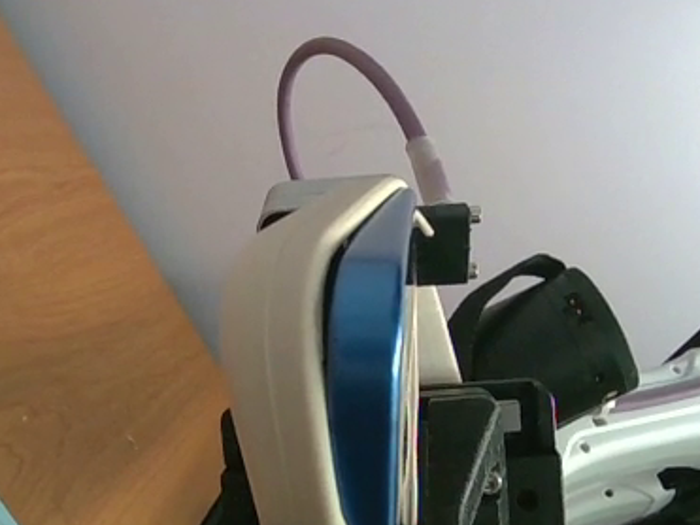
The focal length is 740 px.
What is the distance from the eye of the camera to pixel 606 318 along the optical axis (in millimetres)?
289

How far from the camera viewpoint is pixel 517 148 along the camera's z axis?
2.497ft

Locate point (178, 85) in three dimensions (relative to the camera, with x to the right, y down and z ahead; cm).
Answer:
(-18.4, -18.7, 79.4)

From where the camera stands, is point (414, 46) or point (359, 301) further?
point (414, 46)

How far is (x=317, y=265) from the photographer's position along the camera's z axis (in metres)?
0.085

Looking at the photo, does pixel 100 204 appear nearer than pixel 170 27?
Yes

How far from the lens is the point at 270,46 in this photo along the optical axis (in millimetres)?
778

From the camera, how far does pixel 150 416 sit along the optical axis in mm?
609

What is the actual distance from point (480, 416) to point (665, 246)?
24.85 inches

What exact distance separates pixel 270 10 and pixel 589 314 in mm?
584

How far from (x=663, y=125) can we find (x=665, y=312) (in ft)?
0.615

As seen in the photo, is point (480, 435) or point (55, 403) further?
point (55, 403)

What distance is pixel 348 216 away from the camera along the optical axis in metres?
0.094

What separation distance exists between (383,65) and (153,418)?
0.417 m

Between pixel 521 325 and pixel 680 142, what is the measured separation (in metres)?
0.531

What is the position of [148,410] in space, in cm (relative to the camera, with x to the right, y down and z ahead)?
(-17.1, 12.5, 61.1)

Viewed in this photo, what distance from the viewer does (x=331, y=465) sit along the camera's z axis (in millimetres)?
81

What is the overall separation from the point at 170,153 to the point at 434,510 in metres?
0.696

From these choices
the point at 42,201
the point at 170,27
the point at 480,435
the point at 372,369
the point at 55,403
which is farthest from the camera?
the point at 170,27

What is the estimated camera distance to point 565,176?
2.492 feet

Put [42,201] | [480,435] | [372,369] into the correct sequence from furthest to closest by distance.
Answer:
[42,201] > [480,435] > [372,369]

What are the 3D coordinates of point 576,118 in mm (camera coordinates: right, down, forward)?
(224, -142, 751)

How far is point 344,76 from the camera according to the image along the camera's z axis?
773 millimetres
